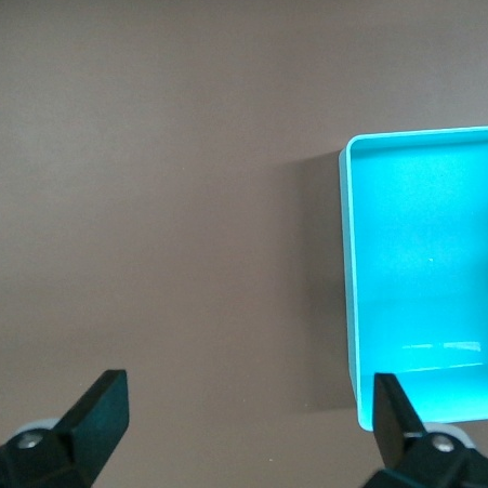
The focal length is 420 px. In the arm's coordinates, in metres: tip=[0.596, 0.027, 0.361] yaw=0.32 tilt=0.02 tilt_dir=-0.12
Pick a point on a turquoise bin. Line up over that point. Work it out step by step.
Turquoise bin: pixel (460, 218)
Going straight down, the gripper lands at: (264, 241)
Offset right in the picture ≈ 0.247 m
Offset up in the picture ≈ 0.026 m
Picture right, in the arm's axes = (cos(yaw), sin(yaw)) = (cos(0.32), sin(0.32)) = (0.949, 0.315)
Picture up, in the arm's axes = (-sin(yaw), cos(yaw)) = (-0.315, 0.949)
Move = offset right × picture right + offset up × picture up = 0.247 × (0.949, 0.315) + 0.026 × (-0.315, 0.949) = (0.226, 0.102) m
Target = tip + move = (0.596, 0.027) + (0.226, 0.102) = (0.822, 0.129) m
Length of the move = √(0.226² + 0.102²) = 0.248 m
Already lined up (within 0.02 m)? 0.248 ≥ 0.02, so no
